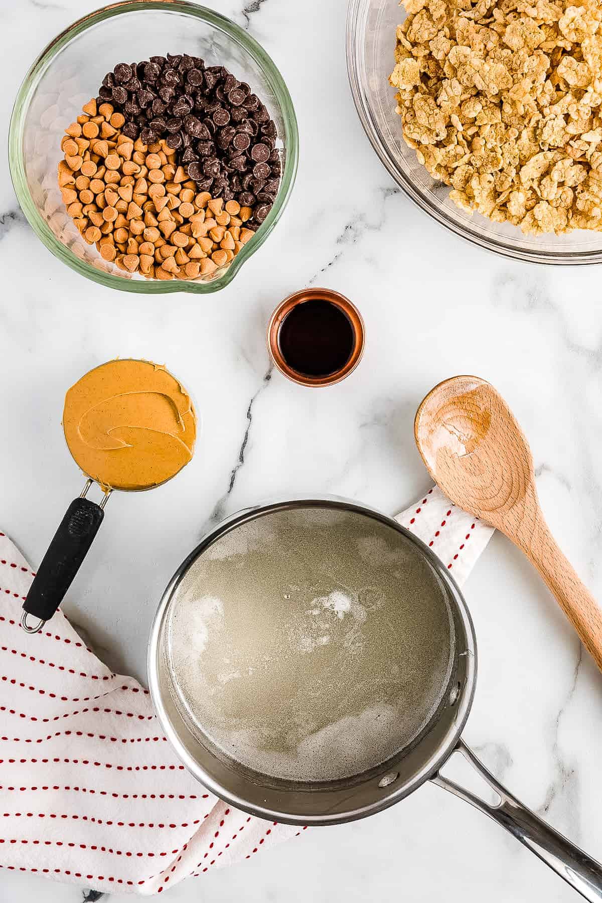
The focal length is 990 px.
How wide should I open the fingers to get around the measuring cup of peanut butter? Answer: 7 cm
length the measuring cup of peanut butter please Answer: 19 cm
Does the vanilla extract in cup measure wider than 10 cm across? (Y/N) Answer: N
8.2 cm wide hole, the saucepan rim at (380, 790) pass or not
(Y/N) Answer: N
